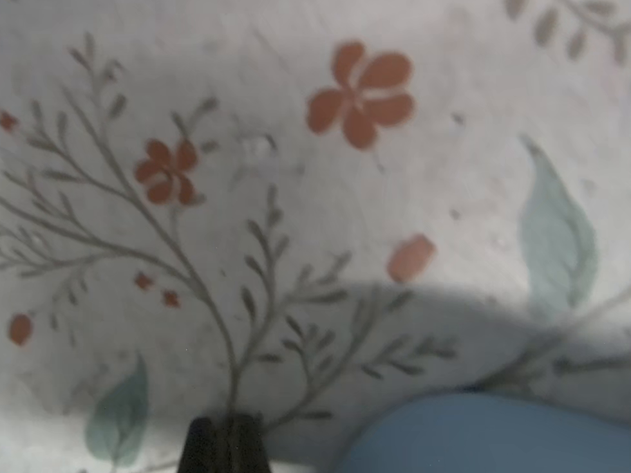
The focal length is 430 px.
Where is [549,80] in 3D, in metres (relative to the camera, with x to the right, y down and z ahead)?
(0.034, -0.023, 0.074)

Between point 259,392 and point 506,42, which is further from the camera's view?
point 259,392

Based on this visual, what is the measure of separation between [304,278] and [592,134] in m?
0.050

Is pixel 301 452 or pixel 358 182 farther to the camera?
pixel 301 452

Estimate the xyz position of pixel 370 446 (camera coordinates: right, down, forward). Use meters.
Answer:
(0.010, 0.040, 0.098)

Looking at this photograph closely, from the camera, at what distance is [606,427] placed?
3.90 inches

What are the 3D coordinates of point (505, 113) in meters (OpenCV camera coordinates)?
(0.029, -0.019, 0.076)

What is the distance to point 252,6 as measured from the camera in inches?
2.59

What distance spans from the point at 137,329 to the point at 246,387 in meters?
0.026

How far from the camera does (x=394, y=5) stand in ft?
0.223

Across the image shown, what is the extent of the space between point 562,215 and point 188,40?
0.068m

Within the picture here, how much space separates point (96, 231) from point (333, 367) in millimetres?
53

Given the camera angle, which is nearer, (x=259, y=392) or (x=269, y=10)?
(x=269, y=10)

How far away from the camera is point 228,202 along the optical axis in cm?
7.8

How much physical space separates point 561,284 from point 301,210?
0.046m

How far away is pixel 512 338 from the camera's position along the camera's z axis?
0.092 metres

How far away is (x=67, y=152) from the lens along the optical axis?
72 mm

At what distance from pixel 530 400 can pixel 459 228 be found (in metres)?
0.037

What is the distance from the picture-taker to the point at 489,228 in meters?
0.083

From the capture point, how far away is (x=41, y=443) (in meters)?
0.097

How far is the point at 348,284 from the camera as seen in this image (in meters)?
0.085
